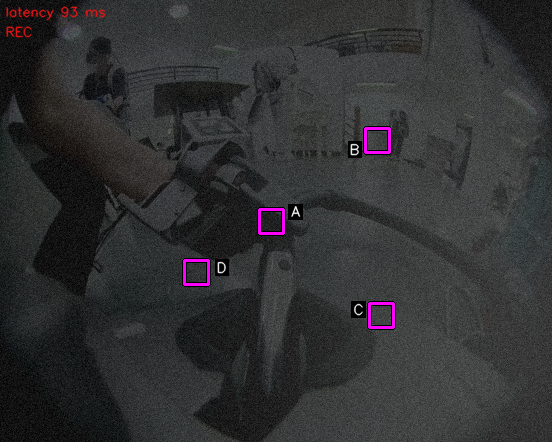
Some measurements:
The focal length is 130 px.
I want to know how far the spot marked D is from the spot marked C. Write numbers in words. thirty-six centimetres
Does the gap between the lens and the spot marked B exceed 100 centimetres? yes
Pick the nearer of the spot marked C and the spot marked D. the spot marked C
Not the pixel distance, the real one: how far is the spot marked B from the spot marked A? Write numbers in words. five hundred seven centimetres
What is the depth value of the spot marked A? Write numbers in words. thirteen centimetres
